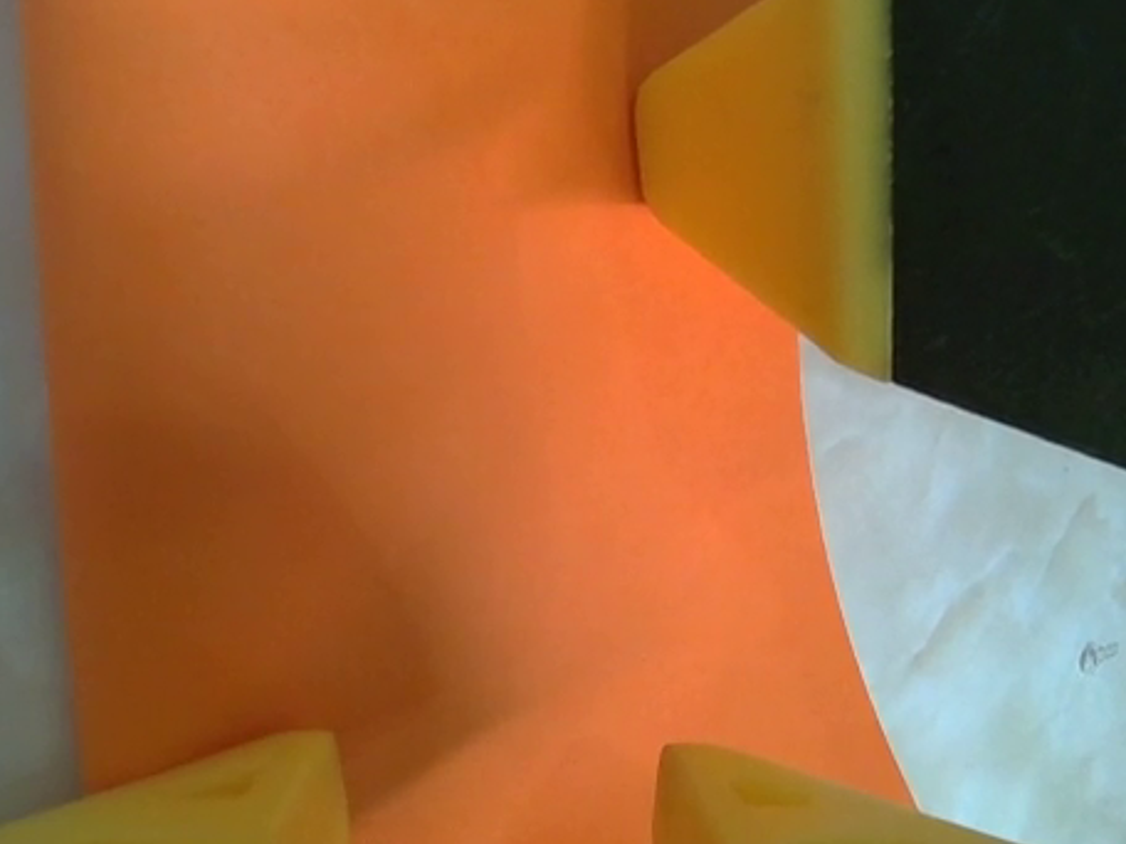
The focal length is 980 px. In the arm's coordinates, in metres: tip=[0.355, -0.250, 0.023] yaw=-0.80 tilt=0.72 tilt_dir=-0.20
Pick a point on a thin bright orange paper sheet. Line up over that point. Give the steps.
Thin bright orange paper sheet: at (435, 475)
Where the gripper would land: (439, 752)
Error right in the picture ≈ 0.000 m
Error up in the picture ≈ 0.030 m
Picture right, in the arm's axes = (cos(yaw), sin(yaw)) = (cos(-0.80), sin(-0.80)) = (0.697, -0.717)
Picture up, in the arm's axes = (-sin(yaw), cos(yaw)) = (0.717, 0.697)
Move = error right × picture right + error up × picture up = 0.000 × (0.697, -0.717) + 0.030 × (0.717, 0.697) = (0.022, 0.021) m
Target = tip + move = (0.355, -0.250) + (0.022, 0.021) = (0.377, -0.229) m
Distance to move = √(0.022² + 0.021²) = 0.030 m
Lined up before the move (within 0.02 m)? 0.030 ≥ 0.02, so no
